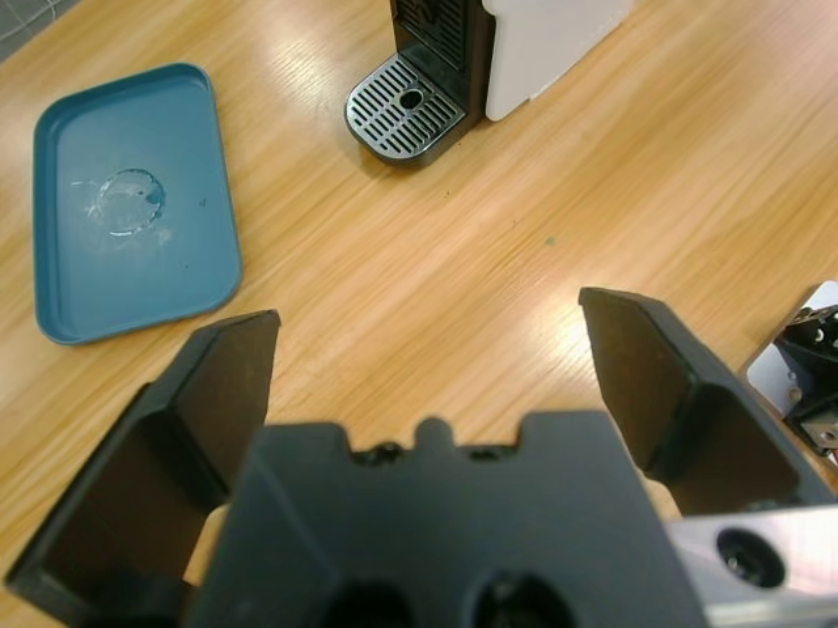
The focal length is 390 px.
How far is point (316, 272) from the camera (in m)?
0.316
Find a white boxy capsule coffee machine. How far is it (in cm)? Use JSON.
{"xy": [544, 39], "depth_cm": 28.0}
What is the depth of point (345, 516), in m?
0.046
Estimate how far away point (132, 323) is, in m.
0.304
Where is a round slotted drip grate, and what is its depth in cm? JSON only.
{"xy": [407, 104], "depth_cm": 31.2}
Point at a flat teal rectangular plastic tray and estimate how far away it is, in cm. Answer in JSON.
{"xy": [131, 204], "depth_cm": 33.1}
